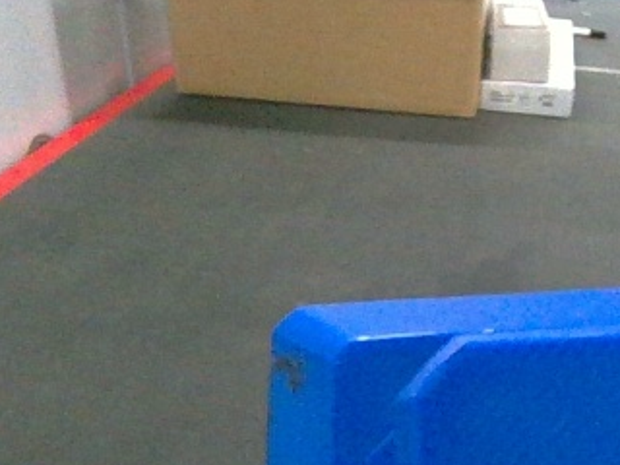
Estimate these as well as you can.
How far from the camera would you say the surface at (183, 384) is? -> 599 millimetres
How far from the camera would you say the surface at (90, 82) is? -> 1188 millimetres
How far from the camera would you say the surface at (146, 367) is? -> 620 millimetres
